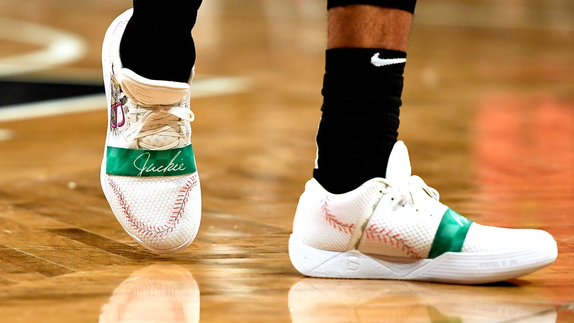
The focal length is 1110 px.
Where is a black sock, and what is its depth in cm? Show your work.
Pixel: (358, 116)
Edges: (343, 192), (370, 48)
Size in the image = √((370 - 343)² + (192 - 48)²) = 147 px
Actual size ≈ 16.8 cm
Depth = focal length · actual size / size in the image = 1110 · 16.8 / 147 = 126.9 cm
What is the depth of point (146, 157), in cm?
131.8
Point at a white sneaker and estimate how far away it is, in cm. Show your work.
Pixel: (405, 236)
Edges: (295, 219), (555, 254)
Size in the image = √((555 - 295)² + (254 - 219)²) = 262 px
Actual size ≈ 29.8 cm
Depth = focal length · actual size / size in the image = 1110 · 29.8 / 262 = 126.3 cm
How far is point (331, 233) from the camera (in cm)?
127.8
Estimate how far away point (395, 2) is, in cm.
126.8
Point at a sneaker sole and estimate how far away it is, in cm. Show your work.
Pixel: (419, 266)
Edges: (293, 264), (548, 264)
Size in the image = 548 - 293 = 255 px
Actual size ≈ 29.1 cm
Depth = focal length · actual size / size in the image = 1110 · 29.1 / 255 = 126.7 cm
